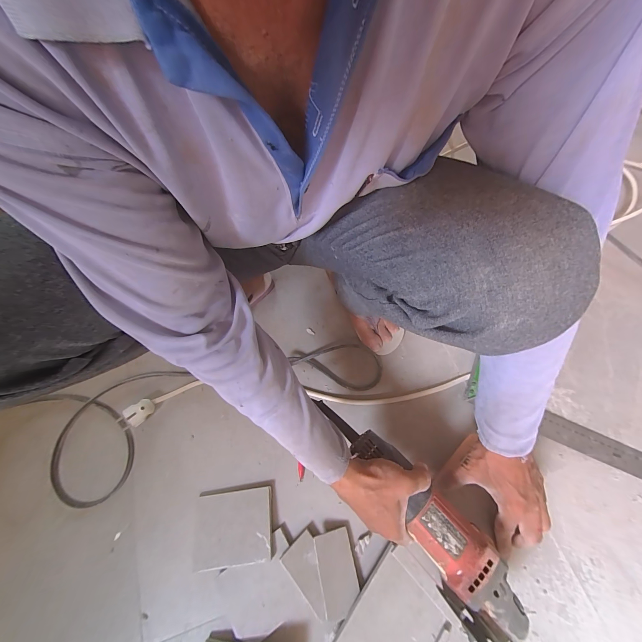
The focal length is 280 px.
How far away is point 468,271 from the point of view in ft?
0.59

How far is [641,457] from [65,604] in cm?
88.3

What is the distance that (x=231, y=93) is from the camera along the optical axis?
13.9 centimetres

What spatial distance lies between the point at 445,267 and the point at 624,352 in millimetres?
577

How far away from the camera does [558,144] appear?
19.1 cm

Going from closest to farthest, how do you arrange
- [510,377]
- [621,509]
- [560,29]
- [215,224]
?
1. [560,29]
2. [215,224]
3. [510,377]
4. [621,509]

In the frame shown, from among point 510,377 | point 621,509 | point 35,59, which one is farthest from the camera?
point 621,509

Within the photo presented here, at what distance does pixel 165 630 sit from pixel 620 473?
707 mm

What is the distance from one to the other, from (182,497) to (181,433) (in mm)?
99

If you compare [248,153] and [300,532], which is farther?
[300,532]

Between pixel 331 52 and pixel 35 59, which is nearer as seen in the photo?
pixel 35 59

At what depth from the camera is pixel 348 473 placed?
1.007ft

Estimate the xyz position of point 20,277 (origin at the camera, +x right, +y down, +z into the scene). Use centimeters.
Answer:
(-22.4, -3.2, 20.9)

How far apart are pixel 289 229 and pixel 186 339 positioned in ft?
0.48

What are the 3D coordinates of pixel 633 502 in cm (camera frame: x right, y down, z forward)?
(47.6, 27.7, 42.9)

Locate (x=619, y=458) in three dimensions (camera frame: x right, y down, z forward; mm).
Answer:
(479, 219, 451)

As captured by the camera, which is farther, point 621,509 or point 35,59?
point 621,509

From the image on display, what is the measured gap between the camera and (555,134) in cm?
18.8

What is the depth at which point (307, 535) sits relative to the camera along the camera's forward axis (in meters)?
0.41

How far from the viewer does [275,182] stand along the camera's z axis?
0.22 m

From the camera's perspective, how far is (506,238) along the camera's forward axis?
168mm

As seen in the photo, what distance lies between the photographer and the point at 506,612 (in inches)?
11.34

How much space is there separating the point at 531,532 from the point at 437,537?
0.438ft
